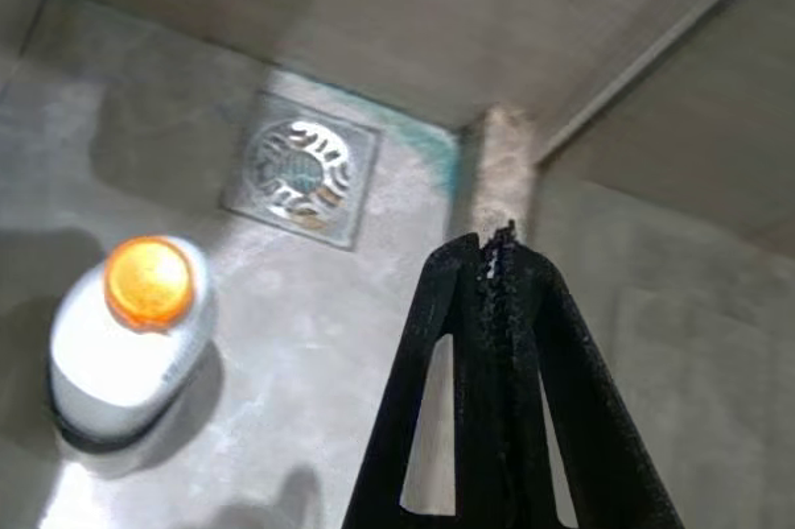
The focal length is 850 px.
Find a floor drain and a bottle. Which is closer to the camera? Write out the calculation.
Floor drain: at (309, 151), depth: about 65.0 cm
Bottle: at (139, 309), depth: about 29.1 cm
Depths: 29.1 < 65.0
Closer: bottle
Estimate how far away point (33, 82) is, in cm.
59.7
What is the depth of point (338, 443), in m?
0.58
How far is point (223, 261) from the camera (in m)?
0.60
